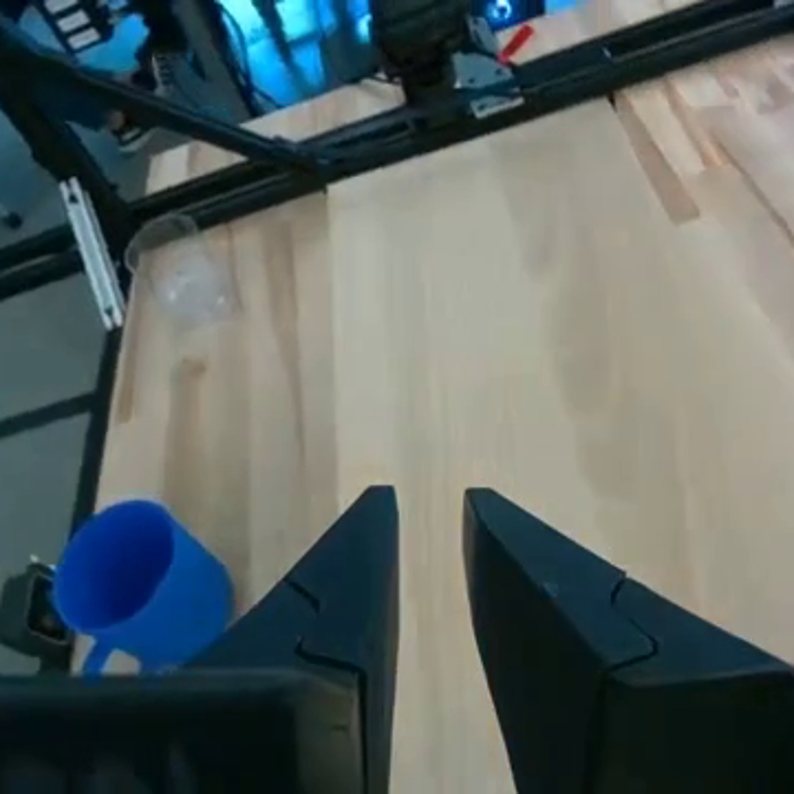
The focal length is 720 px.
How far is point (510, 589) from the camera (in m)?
0.085
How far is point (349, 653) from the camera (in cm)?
6.1
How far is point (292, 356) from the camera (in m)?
0.630
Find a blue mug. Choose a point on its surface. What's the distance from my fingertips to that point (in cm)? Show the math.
Where the fingertips would meet: pixel (446, 520), depth ≈ 10.9 cm
Blue mug: pixel (153, 625), depth ≈ 43.0 cm
Ahead = object depth − fingertip depth = 43.0 − 10.9 = 32.1 cm
Right of the fingertips ≈ -14.5 cm
Down from the fingertips ≈ 11.8 cm
Straight-line distance = √(ahead² + right² + down²) = √(32.1² + (-14.5)² + 11.8²) = 37.1 cm
